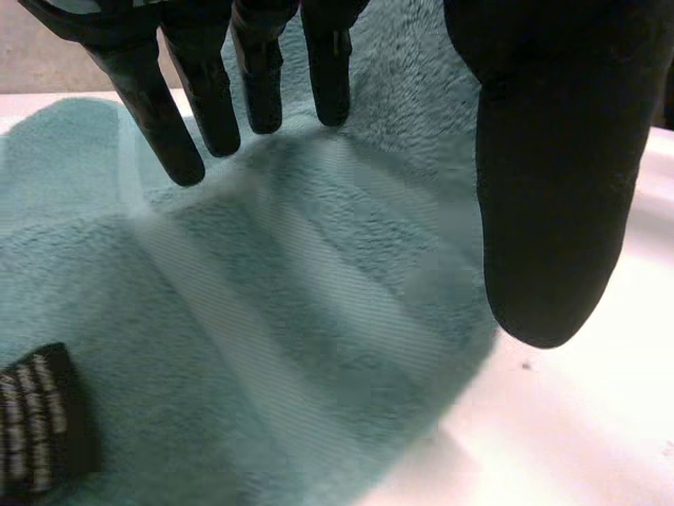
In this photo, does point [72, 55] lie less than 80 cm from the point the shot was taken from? Yes.
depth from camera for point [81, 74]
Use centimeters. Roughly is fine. Somewhere near 59 cm.
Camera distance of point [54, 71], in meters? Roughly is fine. Estimated at 0.57 m.
